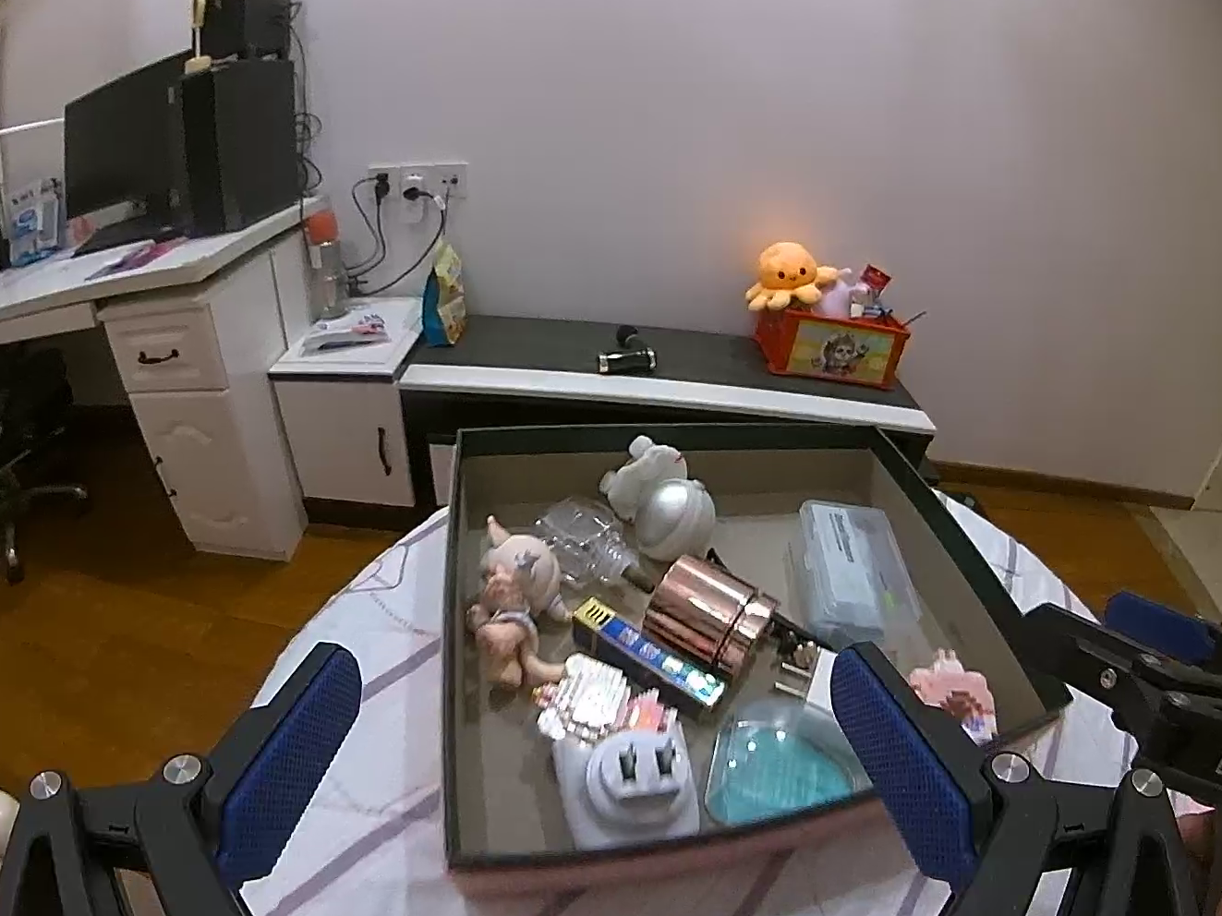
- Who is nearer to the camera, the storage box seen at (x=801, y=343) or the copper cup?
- the copper cup
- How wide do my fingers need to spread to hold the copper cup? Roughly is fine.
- 51 mm
